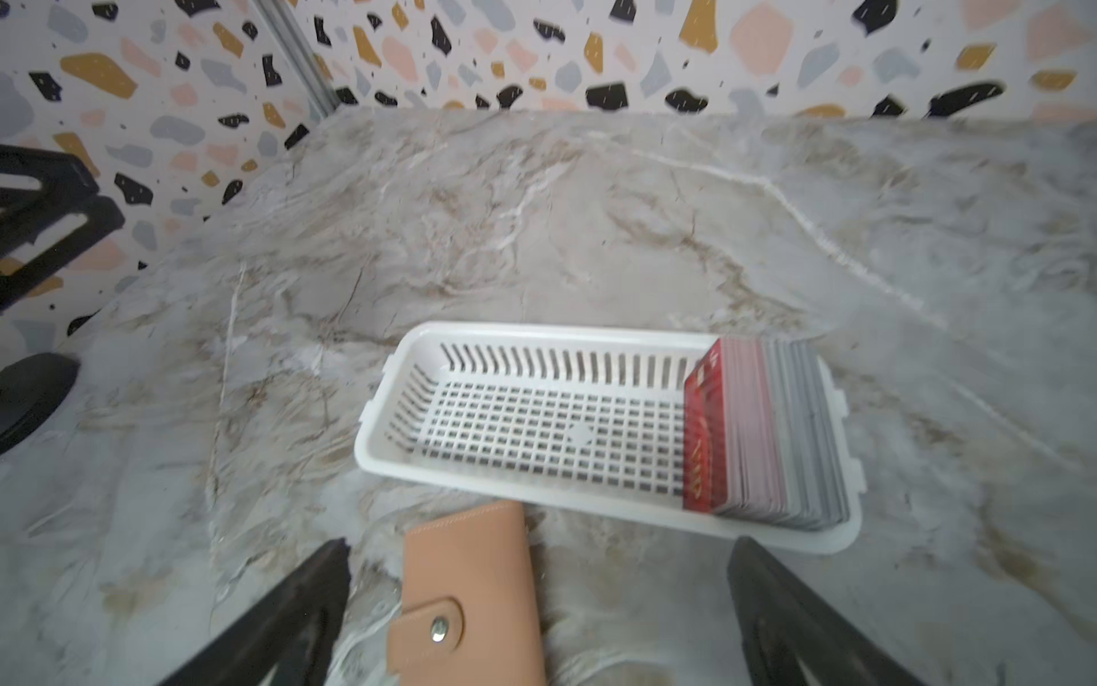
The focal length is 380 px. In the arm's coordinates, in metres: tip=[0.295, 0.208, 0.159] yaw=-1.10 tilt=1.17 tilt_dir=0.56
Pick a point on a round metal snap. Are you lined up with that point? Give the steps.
Round metal snap: pixel (438, 630)
Going straight down, the gripper lands at: (598, 625)
Error right in the picture ≈ -0.081 m
Error up in the picture ≈ -0.003 m
Picture right, in the arm's axes = (cos(yaw), sin(yaw)) = (cos(-1.10), sin(-1.10)) = (0.454, -0.891)
Picture up, in the arm's axes = (-sin(yaw), cos(yaw)) = (0.891, 0.454)
Move = error right × picture right + error up × picture up = -0.081 × (0.454, -0.891) + (-0.003) × (0.891, 0.454) = (-0.039, 0.071) m
New position = tip + move = (0.295, 0.208) + (-0.039, 0.071) = (0.256, 0.279) m
Distance to move = √((-0.039)² + 0.071²) = 0.081 m
Lined up (within 0.02 m)? 0.081 ≥ 0.02, so no
